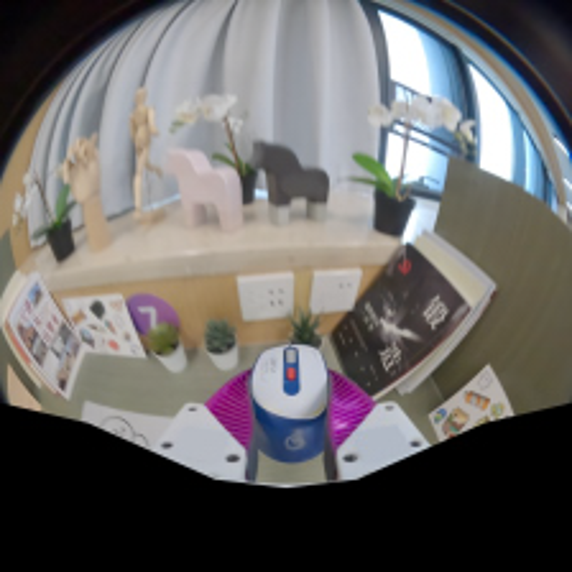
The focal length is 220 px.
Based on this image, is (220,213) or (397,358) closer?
(397,358)

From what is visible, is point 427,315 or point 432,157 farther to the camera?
point 432,157

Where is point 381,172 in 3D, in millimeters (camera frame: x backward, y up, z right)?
(-333, 200, 169)

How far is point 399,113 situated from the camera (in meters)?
0.248

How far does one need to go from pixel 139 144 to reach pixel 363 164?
0.449m

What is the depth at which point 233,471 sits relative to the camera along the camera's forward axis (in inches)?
2.17

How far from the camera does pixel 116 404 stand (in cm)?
27.6

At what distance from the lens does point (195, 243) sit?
12.87 inches

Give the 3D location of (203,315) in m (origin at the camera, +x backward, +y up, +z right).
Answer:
(-0.372, -0.053, -0.147)

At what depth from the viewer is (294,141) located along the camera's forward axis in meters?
0.559

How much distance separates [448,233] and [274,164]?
311 millimetres

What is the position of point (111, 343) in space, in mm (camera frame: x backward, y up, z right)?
(-355, -126, -378)

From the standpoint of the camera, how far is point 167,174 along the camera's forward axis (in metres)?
0.510

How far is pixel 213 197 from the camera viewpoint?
0.327 metres

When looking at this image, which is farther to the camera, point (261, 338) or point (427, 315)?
point (261, 338)

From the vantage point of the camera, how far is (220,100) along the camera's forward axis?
1.007ft

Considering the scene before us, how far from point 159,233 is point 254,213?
196 mm

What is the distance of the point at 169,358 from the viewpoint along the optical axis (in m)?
0.334

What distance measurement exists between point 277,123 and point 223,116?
0.259 metres

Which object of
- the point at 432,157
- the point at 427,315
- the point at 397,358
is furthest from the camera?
the point at 432,157

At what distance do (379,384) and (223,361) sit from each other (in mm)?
261

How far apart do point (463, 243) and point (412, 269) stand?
4.10 inches

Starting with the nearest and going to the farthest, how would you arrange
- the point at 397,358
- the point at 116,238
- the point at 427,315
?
the point at 427,315 < the point at 397,358 < the point at 116,238
